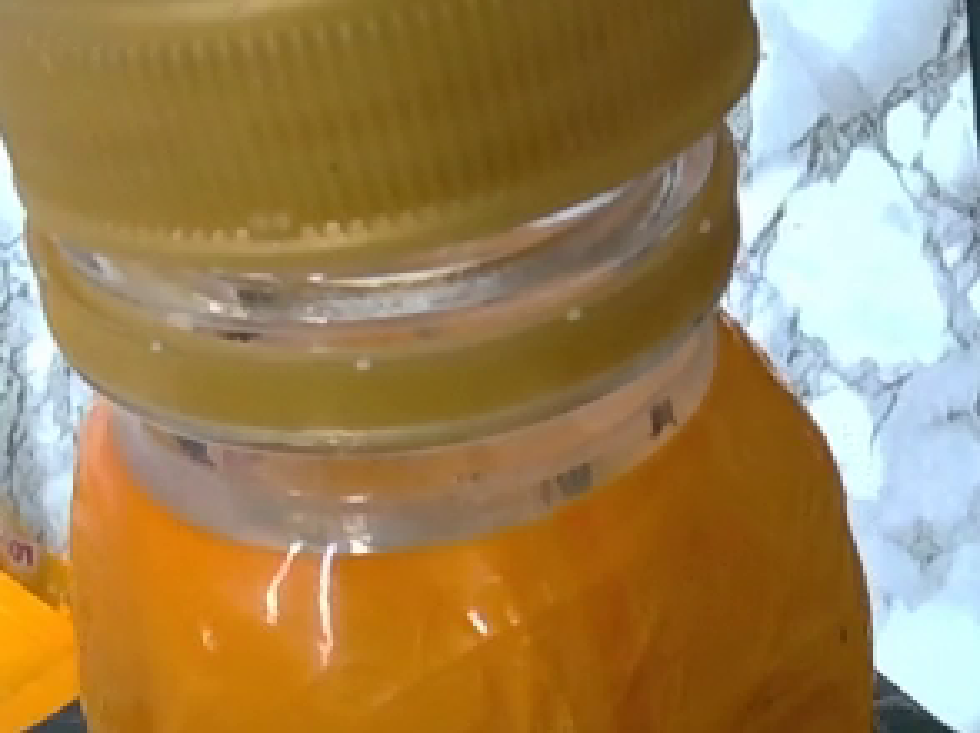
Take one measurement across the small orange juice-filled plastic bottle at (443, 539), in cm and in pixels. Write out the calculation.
Physical size ≈ 5.0 cm
Edges: (79, 606), (830, 468)
Size in the image = √((830 - 79)² + (606 - 468)²) = 764 px
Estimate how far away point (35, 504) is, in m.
0.34
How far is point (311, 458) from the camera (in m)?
0.07
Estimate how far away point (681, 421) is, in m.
0.08
